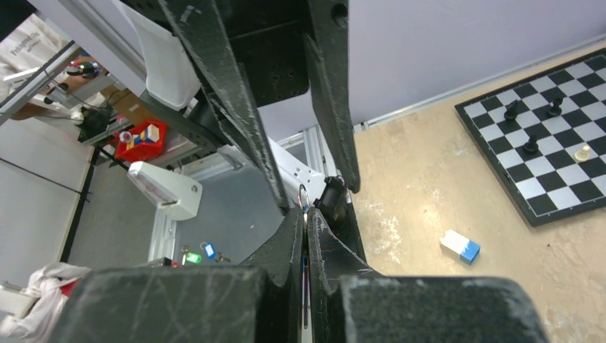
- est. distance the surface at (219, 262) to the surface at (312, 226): 28.2 inches
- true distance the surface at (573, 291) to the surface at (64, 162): 123.5 inches
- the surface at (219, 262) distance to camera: 30.1 inches
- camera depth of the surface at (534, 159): 23.2 inches
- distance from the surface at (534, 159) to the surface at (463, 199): 5.8 inches
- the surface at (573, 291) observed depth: 19.1 inches
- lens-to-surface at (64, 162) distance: 97.9 inches
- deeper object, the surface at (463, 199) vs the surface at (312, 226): the surface at (463, 199)
